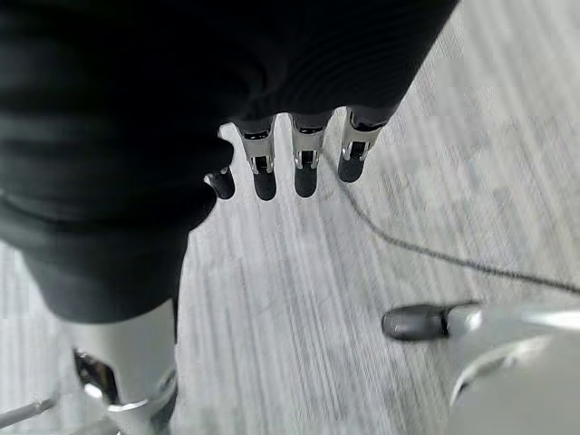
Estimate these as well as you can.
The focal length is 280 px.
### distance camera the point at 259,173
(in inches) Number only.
8.0

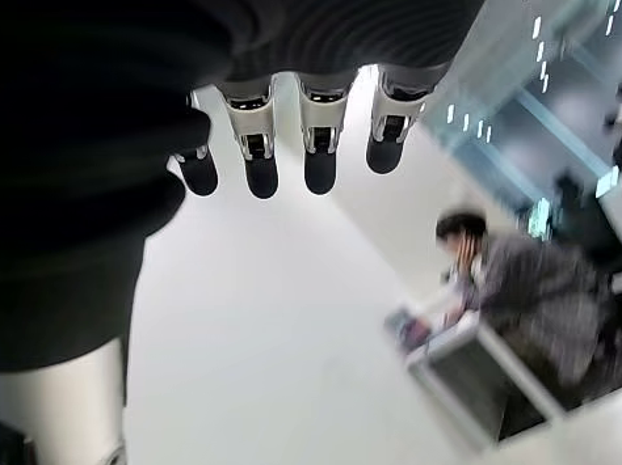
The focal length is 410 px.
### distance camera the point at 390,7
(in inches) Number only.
3.6

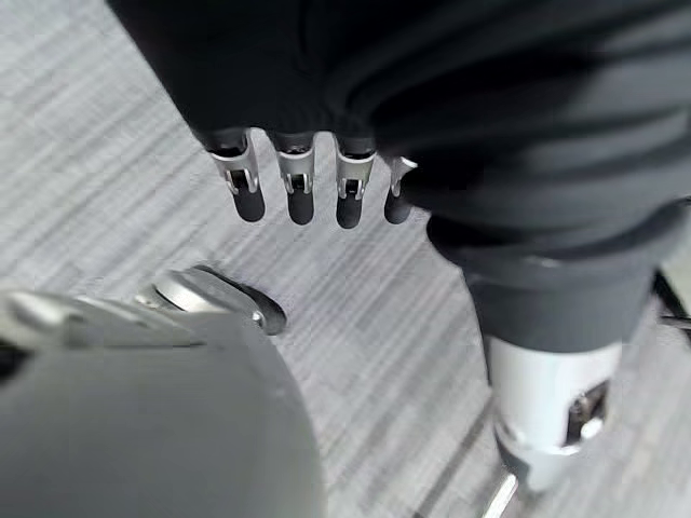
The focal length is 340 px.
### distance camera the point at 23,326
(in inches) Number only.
6.3

